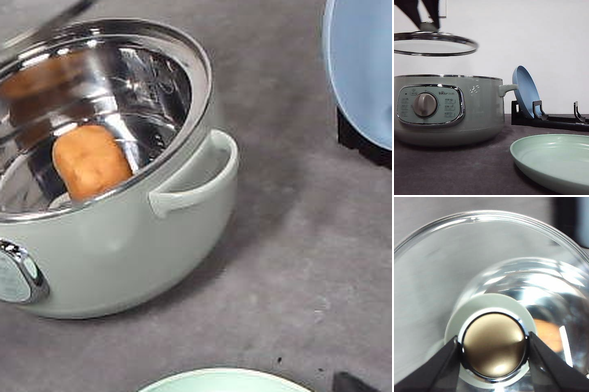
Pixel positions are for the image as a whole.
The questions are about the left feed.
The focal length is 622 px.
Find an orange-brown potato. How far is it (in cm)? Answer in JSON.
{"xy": [87, 163], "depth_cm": 48.7}
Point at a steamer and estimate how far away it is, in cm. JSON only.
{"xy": [77, 206], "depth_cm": 40.3}
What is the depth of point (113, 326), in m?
0.50
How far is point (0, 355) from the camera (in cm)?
51.2
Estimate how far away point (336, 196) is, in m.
0.53
